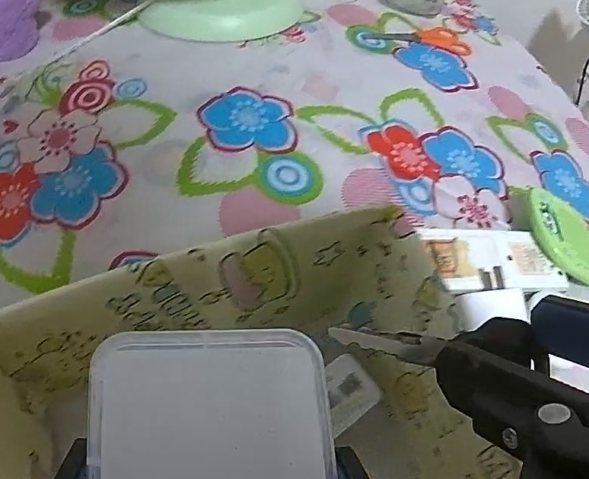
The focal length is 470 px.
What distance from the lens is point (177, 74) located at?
386mm

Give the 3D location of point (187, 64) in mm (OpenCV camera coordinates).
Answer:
(-89, -161, 396)

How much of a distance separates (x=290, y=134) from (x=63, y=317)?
239 millimetres

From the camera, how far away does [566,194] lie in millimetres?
370

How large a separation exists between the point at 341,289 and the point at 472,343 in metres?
0.100

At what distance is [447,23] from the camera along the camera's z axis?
51.2cm

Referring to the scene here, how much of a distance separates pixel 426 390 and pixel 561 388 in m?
0.104

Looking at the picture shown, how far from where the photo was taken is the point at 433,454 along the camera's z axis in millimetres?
186

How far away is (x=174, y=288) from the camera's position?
174 millimetres

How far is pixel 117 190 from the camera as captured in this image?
306 millimetres

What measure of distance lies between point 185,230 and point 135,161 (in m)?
0.075

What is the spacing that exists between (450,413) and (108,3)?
52.1cm

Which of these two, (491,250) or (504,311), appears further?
(491,250)

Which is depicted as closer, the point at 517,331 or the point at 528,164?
the point at 517,331

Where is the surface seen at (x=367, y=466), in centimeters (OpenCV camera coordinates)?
(4.1, 11.3, 21.7)

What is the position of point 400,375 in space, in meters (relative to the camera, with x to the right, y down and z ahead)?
(0.050, 0.060, 0.204)

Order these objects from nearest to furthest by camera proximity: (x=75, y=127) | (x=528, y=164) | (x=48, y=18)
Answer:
(x=75, y=127) → (x=528, y=164) → (x=48, y=18)

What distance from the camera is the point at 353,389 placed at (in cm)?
19.4

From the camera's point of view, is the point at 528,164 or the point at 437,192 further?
the point at 528,164

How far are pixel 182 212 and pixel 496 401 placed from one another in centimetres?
24.2

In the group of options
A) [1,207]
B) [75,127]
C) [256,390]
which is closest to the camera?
[256,390]

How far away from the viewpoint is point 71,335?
6.55 inches

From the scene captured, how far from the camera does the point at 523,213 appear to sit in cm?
34.5
